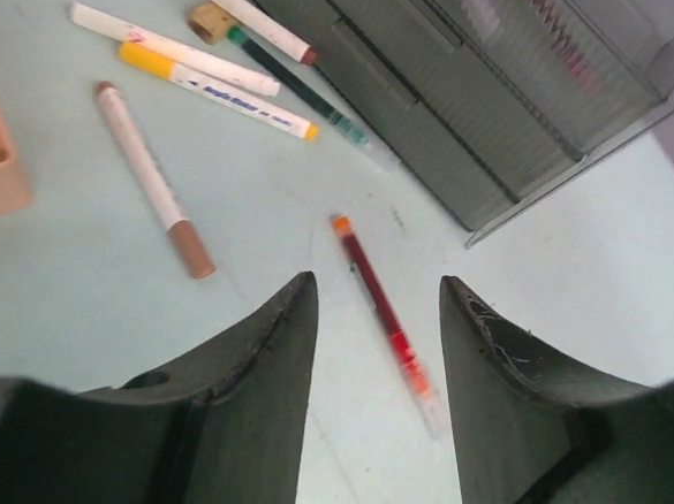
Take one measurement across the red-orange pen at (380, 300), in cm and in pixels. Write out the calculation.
Real size: about 13.7 cm
Edge pixels: (340, 216), (441, 428)
Size in pixels = sqrt((441 - 340)^2 + (428 - 216)^2) = 235 px
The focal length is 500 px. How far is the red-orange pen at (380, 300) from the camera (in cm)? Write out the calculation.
Distance from the camera = focal length * real size / size in pixels = 500 * 13.7 / 235 = 29.1 cm
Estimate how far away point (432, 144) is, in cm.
30.9
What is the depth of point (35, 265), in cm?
23.2
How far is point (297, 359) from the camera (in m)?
0.117
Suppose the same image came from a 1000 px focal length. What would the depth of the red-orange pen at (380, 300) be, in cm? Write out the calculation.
Distance from the camera = focal length * real size / size in pixels = 1000 * 13.7 / 235 = 58.3 cm
